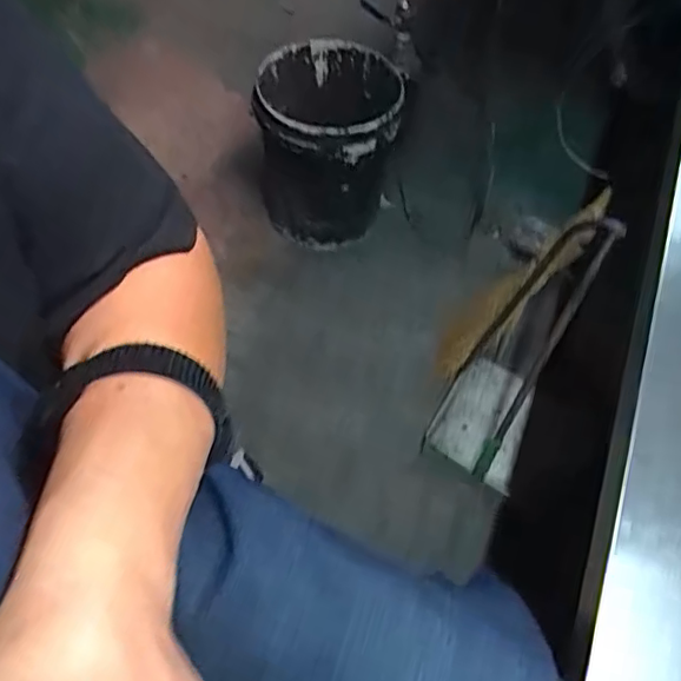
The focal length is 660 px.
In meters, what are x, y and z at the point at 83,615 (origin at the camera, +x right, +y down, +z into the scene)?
(-0.076, 0.081, 0.197)

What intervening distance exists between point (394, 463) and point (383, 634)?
99.1 cm

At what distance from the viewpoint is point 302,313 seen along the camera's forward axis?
1657 millimetres

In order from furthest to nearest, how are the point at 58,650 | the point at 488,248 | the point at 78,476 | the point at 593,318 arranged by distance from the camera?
the point at 488,248, the point at 593,318, the point at 78,476, the point at 58,650

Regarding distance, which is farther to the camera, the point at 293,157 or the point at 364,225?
the point at 364,225

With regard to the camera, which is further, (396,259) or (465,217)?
(465,217)

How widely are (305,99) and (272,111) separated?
0.546 feet

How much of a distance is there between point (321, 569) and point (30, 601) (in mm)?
267

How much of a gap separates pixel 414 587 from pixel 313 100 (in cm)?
121.2

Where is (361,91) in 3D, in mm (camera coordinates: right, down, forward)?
(45, -547, 1459)

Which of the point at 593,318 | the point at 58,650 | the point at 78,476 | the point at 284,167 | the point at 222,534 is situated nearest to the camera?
the point at 58,650

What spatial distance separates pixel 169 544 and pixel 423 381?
3.914 ft

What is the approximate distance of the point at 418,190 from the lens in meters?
1.82

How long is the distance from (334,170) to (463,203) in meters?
0.54

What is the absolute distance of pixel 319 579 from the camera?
0.44 m

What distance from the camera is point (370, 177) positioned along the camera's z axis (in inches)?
56.19

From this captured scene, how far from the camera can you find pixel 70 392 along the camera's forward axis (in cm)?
29.4

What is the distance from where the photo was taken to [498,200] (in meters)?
1.74

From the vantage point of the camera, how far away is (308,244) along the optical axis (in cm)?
158.8

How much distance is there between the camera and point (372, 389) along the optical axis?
4.827ft

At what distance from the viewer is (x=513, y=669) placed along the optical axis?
1.340 feet

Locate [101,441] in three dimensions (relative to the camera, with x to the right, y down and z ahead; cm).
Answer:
(-9.2, 3.9, 25.5)

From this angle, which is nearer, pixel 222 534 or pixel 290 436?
pixel 222 534
